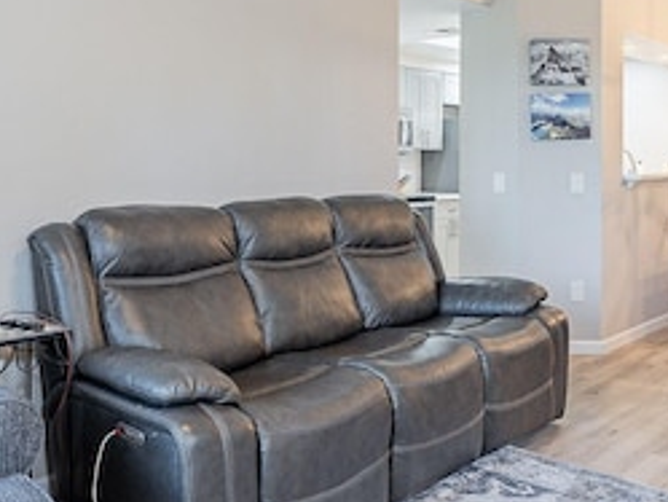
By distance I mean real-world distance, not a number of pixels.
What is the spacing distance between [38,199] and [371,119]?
198cm

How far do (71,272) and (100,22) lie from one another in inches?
38.5

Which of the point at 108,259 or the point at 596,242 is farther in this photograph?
the point at 596,242

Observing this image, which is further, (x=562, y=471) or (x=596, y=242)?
(x=596, y=242)

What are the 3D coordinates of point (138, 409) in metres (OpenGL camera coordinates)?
(-0.55, -0.43, -2.30)

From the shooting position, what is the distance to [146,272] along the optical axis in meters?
2.85

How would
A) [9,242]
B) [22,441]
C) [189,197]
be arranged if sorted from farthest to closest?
[189,197], [9,242], [22,441]

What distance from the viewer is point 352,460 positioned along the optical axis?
2.56 m

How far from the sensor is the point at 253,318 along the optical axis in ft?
10.2

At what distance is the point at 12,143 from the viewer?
272 cm

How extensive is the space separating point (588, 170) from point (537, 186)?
1.06 feet

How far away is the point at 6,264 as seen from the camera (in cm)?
275

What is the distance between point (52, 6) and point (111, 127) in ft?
1.64

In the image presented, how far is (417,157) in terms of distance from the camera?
7.86 meters

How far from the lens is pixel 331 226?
3622mm

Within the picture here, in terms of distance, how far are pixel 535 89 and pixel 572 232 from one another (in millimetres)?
916

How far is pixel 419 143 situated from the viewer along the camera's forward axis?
7.59 meters

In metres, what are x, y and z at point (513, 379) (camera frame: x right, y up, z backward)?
(0.70, -0.49, -3.29)

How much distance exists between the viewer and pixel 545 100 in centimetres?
500

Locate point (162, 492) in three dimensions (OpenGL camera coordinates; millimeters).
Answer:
(-459, -625, -2212)

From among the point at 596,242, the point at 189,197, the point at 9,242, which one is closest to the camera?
the point at 9,242

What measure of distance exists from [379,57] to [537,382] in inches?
73.8

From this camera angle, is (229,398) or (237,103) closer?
(229,398)
